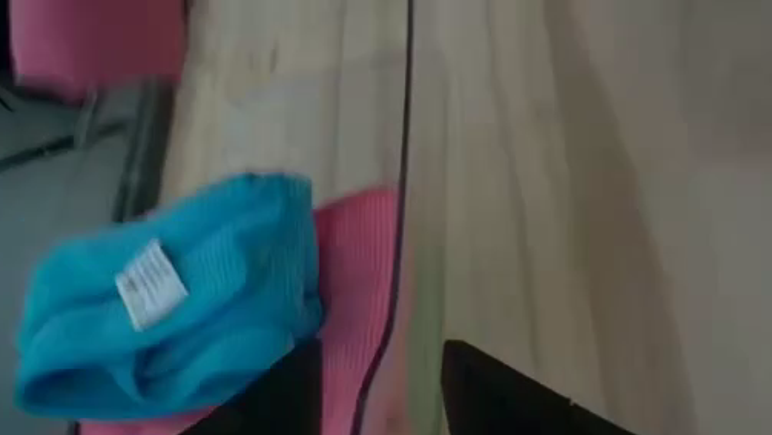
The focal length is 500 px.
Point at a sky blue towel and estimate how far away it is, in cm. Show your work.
Location: (168, 314)
Edges: (20, 330), (317, 273)
Size in pixels = √((317 - 20)² + (330 - 273)²) = 302 px
Real size ≈ 10.1 cm
Depth = focal length × real size / size in pixels = 500 × 10.1 / 302 = 16.7 cm
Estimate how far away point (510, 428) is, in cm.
7.4
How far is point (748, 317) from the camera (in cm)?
17.5
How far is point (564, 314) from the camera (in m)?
0.201
